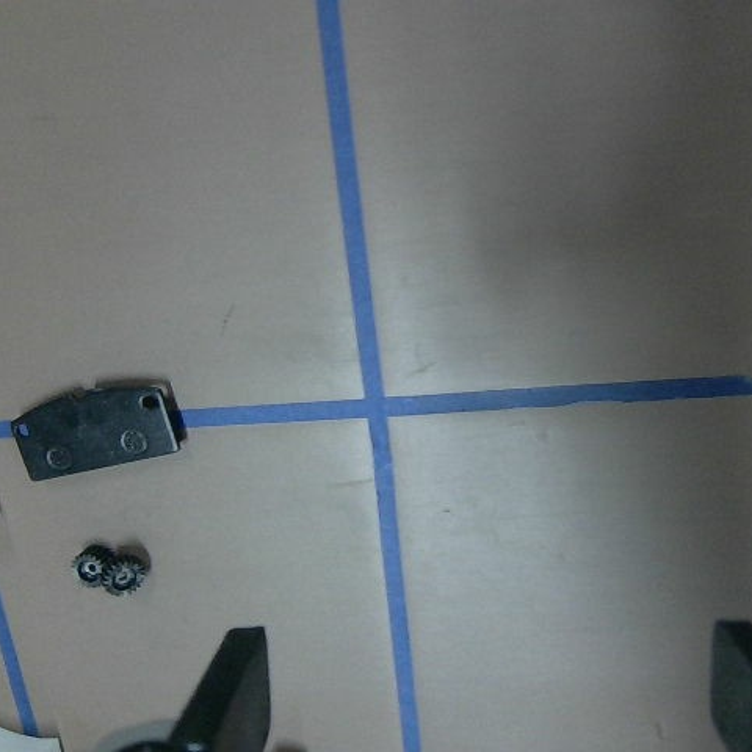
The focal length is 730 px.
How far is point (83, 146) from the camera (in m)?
0.345
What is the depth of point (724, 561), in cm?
36.4
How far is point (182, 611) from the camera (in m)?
0.411
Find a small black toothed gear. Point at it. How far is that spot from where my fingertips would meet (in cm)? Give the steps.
Where the fingertips would meet: pixel (485, 639), depth ≈ 16.0 cm
Small black toothed gear: pixel (91, 564), depth ≈ 40.2 cm
Ahead = object depth - fingertip depth = 40.2 - 16.0 = 24.2 cm
Right of the fingertips ≈ -19.9 cm
Down from the fingertips ≈ 4.5 cm
Straight-line distance = √(ahead² + right² + down²) = √(24.2² + (-19.9)² + 4.5²) = 31.7 cm
